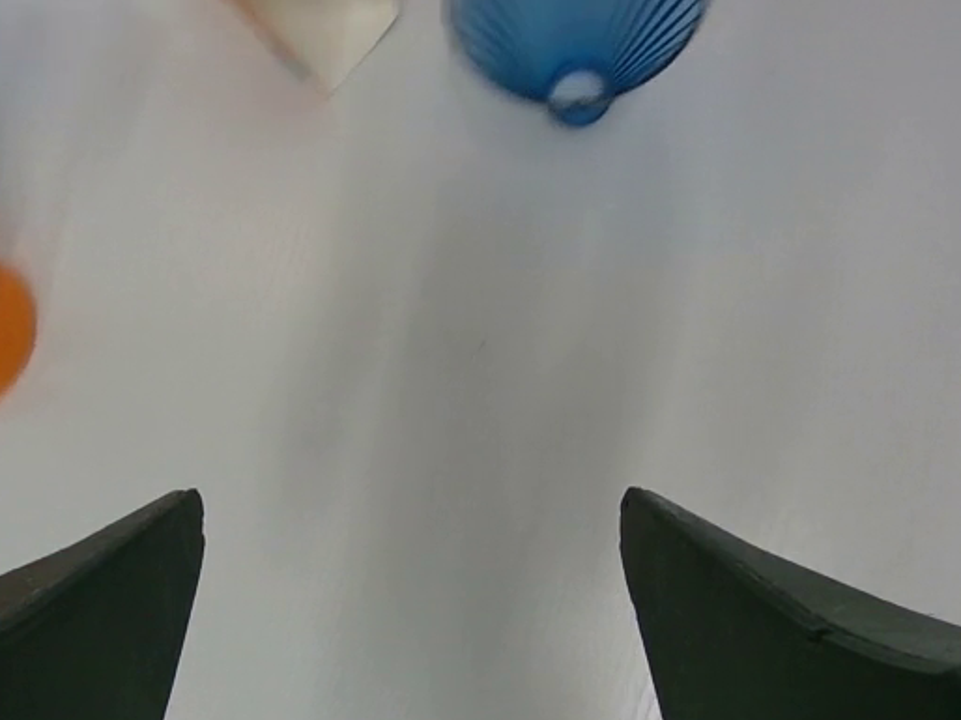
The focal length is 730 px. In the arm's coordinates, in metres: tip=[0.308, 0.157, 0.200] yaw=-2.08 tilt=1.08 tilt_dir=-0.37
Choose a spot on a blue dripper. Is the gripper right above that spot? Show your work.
Blue dripper: pixel (574, 28)
Spot straight below the gripper: (521, 531)
Offset right in the image ≈ 0.036 m
Offset up in the image ≈ 0.211 m
Image right, in the arm's axes = (cos(yaw), sin(yaw)) = (cos(-2.08), sin(-2.08)) = (-0.487, -0.873)
Image up, in the arm's axes = (-sin(yaw), cos(yaw)) = (0.873, -0.487)
Move = offset right × image right + offset up × image up = 0.036 × (-0.487, -0.873) + 0.211 × (0.873, -0.487) = (0.167, -0.134) m
Target = tip + move = (0.308, 0.157) + (0.167, -0.134) = (0.475, 0.023) m
Length of the move = √(0.167² + (-0.134)²) = 0.214 m
Lined up (within 0.02 m)? 0.214 ≥ 0.02, so no
